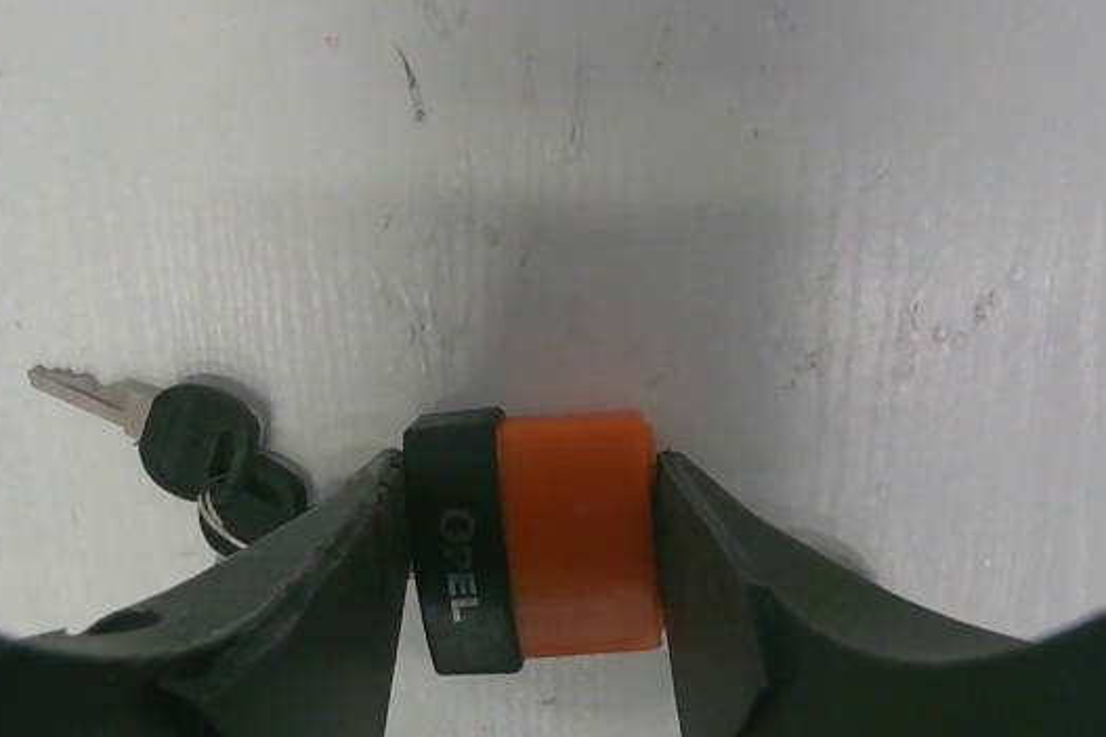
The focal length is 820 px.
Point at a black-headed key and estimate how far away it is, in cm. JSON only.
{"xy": [267, 502], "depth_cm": 15.9}
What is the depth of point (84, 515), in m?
0.175
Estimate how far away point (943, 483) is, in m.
0.145
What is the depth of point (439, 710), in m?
0.171
